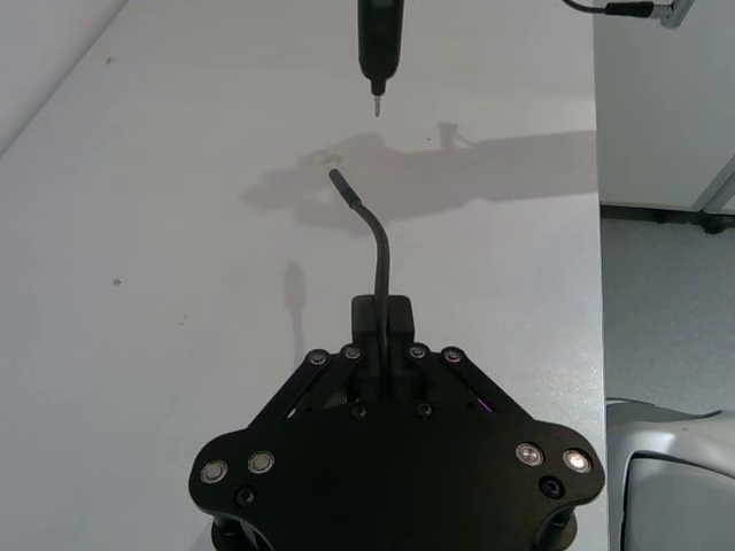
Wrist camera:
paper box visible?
no
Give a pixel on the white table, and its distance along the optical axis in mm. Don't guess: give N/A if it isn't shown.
(173, 230), 408 mm
